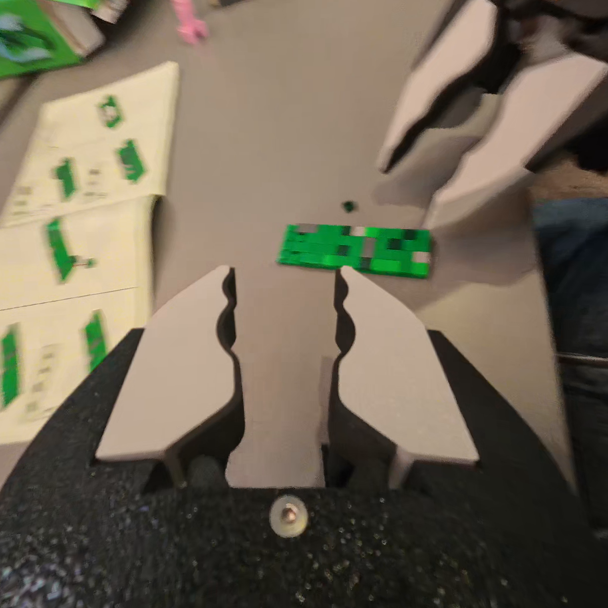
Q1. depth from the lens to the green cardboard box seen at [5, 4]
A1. 345 millimeters

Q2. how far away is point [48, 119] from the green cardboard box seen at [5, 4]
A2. 139 millimeters

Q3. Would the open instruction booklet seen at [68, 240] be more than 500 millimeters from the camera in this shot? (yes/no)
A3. No

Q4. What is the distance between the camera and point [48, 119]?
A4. 362 millimeters

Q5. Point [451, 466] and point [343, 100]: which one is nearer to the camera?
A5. Point [451, 466]

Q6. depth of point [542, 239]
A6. 285 millimeters

